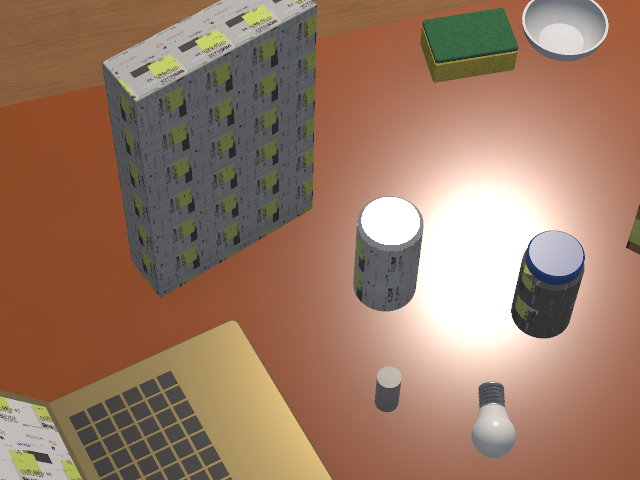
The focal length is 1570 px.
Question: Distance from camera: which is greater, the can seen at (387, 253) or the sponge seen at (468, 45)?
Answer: The sponge

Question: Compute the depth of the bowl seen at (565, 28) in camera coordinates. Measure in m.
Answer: 1.85 m

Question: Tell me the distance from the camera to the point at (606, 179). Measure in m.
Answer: 1.73 m

